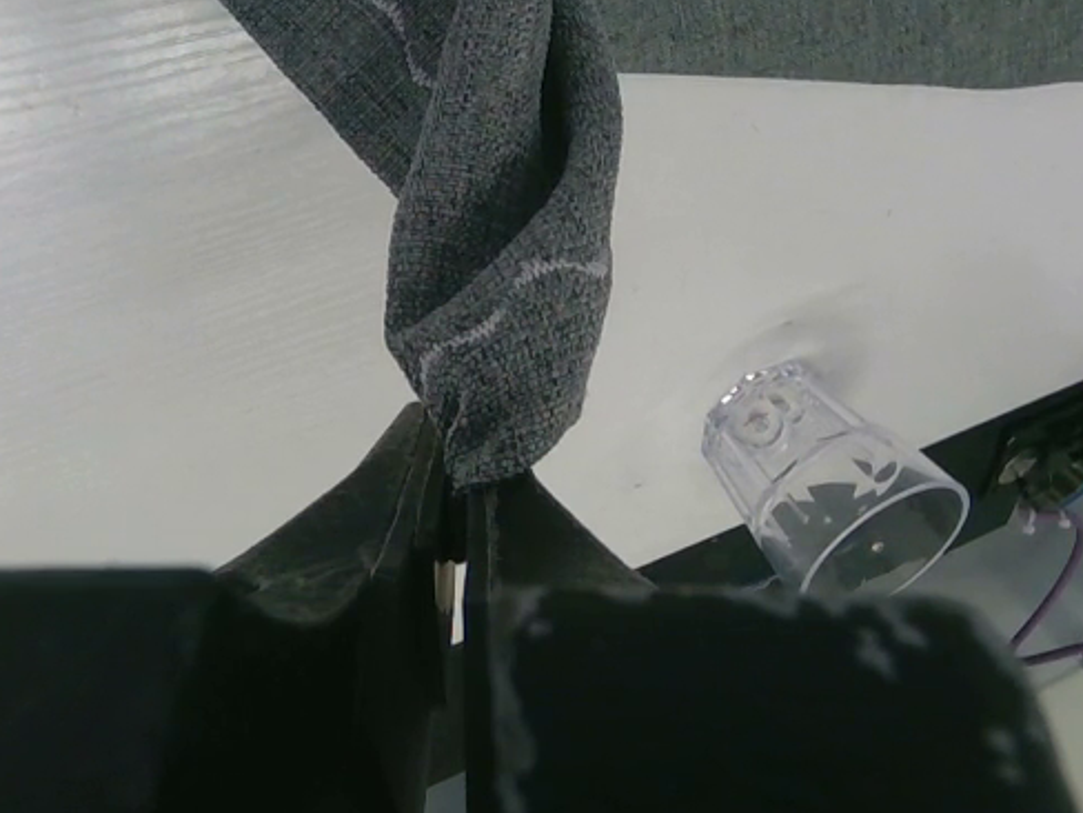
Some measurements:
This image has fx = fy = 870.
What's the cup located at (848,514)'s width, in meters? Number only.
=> 0.072
